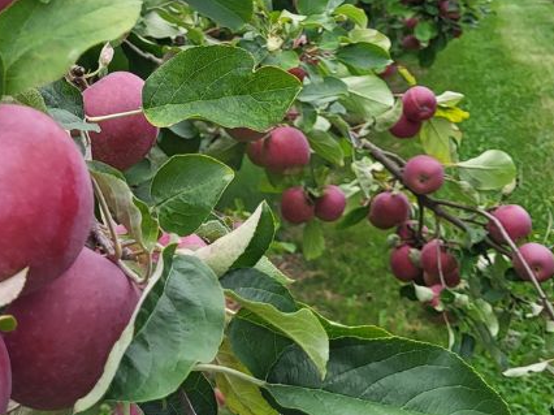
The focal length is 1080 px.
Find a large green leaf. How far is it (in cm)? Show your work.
Location: (388, 392)
Opposite edges: (268, 376), (510, 413)
Apparent span = √((510 − 268)² + (413 − 376)²) = 245 px
Actual span ≈ 9.4 cm
Distance = focal length × actual span ÷ apparent span = 1080 × 9.4 ÷ 245 = 41.4 cm
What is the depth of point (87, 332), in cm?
38.3
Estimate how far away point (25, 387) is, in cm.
39.0
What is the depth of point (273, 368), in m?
0.434
